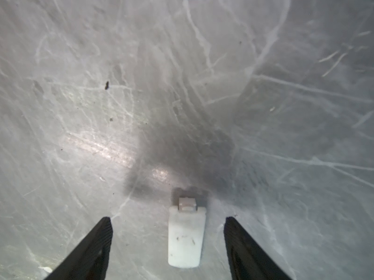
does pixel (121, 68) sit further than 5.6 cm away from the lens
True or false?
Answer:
true
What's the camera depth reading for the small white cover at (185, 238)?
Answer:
11.4 cm from the camera.
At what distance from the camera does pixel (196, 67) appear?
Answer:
Looks like 8.5 cm.
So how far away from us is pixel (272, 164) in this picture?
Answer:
Estimated at 10.5 cm.
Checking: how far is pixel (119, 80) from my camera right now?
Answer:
It's 8.5 cm away.
